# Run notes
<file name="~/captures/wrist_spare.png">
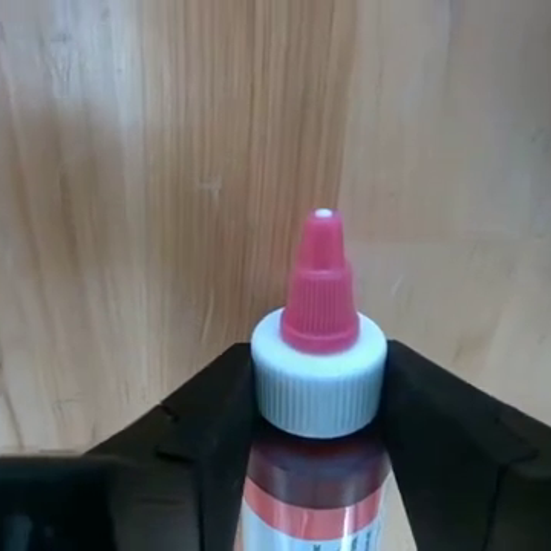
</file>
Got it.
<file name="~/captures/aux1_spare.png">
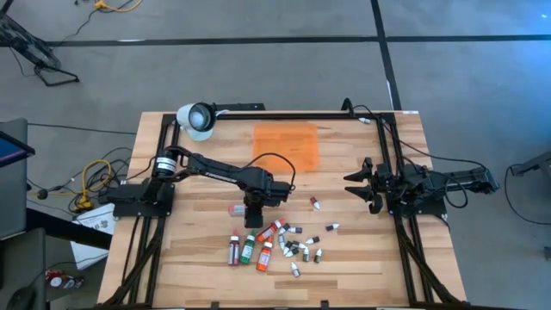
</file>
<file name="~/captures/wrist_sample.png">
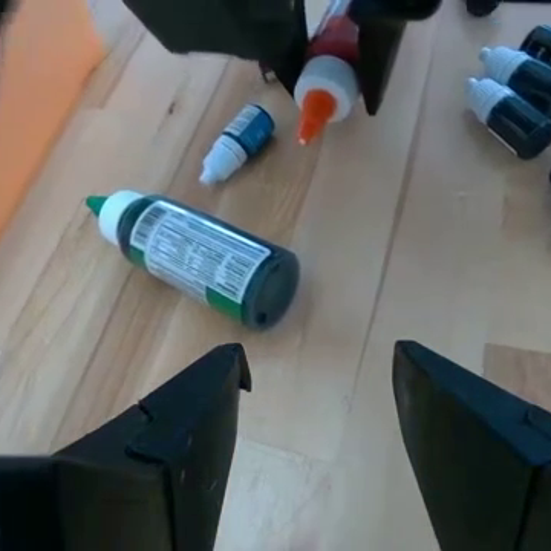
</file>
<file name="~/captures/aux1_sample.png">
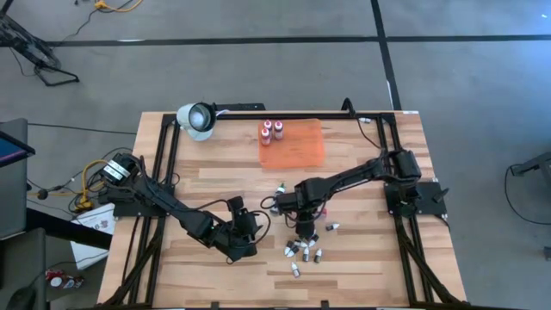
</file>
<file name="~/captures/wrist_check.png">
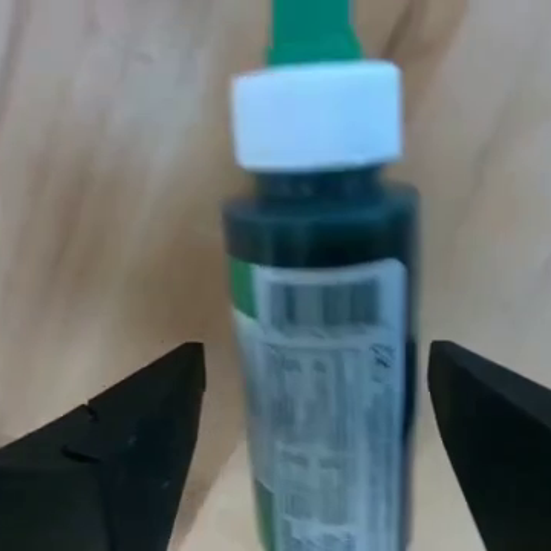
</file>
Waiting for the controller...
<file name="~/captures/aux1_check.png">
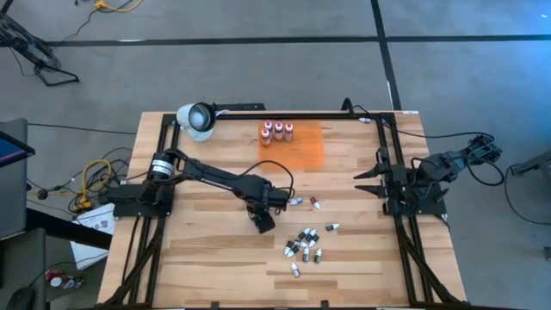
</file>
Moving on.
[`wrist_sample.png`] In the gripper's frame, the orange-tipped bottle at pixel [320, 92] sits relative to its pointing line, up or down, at 6 cm up.
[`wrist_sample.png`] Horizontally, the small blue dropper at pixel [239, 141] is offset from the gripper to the left.
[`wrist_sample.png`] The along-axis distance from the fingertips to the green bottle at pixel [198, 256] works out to 9 cm.
